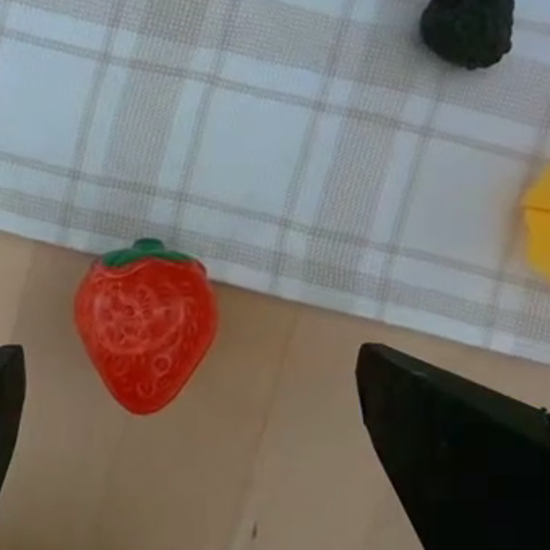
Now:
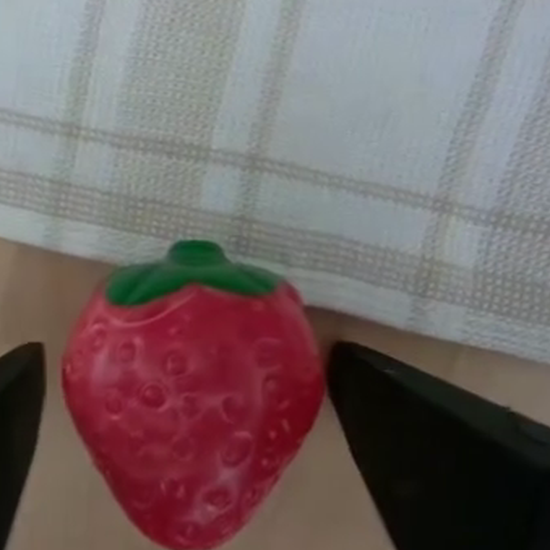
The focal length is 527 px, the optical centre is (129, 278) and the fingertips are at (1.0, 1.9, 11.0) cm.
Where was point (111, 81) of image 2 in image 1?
[99, 146]
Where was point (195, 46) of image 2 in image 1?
[149, 128]
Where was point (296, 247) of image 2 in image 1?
[204, 245]
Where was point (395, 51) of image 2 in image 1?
[258, 137]
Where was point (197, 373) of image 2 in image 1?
[151, 299]
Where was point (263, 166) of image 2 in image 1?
[186, 198]
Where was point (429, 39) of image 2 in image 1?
[275, 132]
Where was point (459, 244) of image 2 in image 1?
[295, 244]
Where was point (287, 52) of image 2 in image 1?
[200, 134]
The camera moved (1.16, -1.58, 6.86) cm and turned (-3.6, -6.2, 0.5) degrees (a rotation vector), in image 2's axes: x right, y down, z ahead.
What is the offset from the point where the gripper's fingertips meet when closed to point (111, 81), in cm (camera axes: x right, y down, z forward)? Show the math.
Same point in image 1: (99, 146)
Lens distortion: small
Corrected for the turn = (99, 146) rotated by (3.6, 6.2, -0.5) degrees = (155, 110)
Parallax in x = 155 - 111 = 44 px
Pixels from centre = 155 - 129 = 26 px
Depth = (focal length * move right - pixels from centre * move ahead) / parallax = (527 * 1.16 - 26 * 6.86) / 44 = (611.32 - 178.36) / 44 = 432.96 / 44 = 9.8 cm
Right of the camera = (x - centre x) * depth / focal length = (111 - 129) * 9.8 / 527 = -0.3 cm
Down from the camera = (y - centre y) * depth / focal length = (81 - 278) * 9.8 / 527 = -3.7 cm
Offset = (right, down, depth) - fingertips = (-0.3, -3.7, 9.8) - (1.0, 1.9, 11.0) = (-1.3, -5.6, -1.2) cm
Between the fingers? no
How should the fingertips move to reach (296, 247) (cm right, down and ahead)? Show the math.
Same point in image 1: (204, 245)
Lens distortion: small
Corrected for the turn = (204, 245) rotated by (3.6, 6.2, -0.5) degrees = (264, 210)
Parallax in y = 210 - 247 = -37 px
Pixels from centre = 210 - 278 = -68 px
Depth = (focal length * move down - pixels from centre * move ahead) / parallax = (527 * (-1.58) - (-68) * 6.86) / (-37) = (-832.66 - (-466.48)) / (-37) = -366.18 / (-37) = 9.9 cm
Right of the camera = (x - centre x) * depth / focal length = (296 - 129) * 9.9 / 527 = 3.1 cm
Down from the camera = (y - centre y) * depth / focal length = (247 - 278) * 9.9 / 527 = -0.6 cm
Offset = (right, down, depth) - fingertips = (3.1, -0.6, 9.9) - (1.0, 1.9, 11.0) = (2.1, -2.5, -1.1) cm
Between the fingers? no
